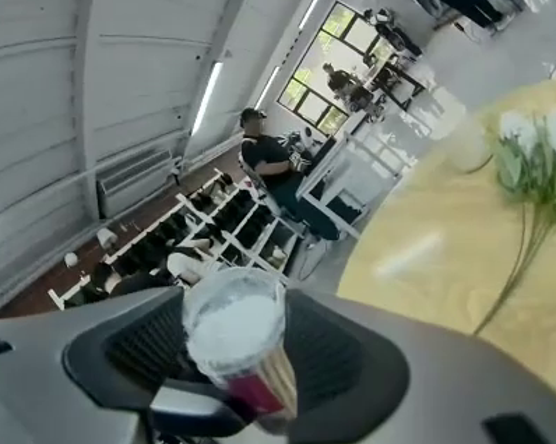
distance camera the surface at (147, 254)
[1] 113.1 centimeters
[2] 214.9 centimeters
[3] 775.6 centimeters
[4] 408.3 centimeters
2

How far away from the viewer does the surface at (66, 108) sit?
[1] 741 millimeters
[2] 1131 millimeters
2

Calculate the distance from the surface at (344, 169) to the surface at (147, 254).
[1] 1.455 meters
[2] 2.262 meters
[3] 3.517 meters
2

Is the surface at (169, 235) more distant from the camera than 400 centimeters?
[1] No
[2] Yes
1

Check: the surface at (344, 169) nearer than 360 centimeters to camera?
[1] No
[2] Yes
2

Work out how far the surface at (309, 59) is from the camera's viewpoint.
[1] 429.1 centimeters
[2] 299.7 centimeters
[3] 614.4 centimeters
1

